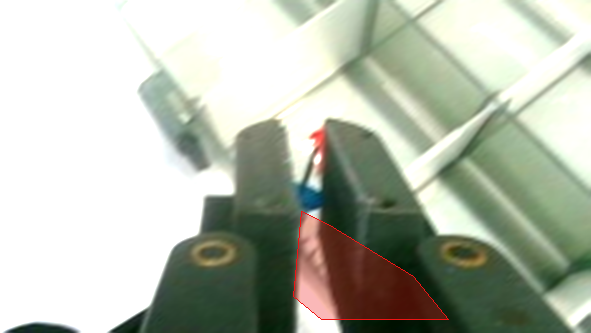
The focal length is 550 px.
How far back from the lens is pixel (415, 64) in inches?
7
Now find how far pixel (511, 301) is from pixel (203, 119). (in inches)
4
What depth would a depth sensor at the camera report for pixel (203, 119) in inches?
6
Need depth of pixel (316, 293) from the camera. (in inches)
7
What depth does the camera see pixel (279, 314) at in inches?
3
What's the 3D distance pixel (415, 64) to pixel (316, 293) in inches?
3
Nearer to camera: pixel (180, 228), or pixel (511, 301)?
pixel (511, 301)
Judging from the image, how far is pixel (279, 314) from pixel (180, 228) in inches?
4
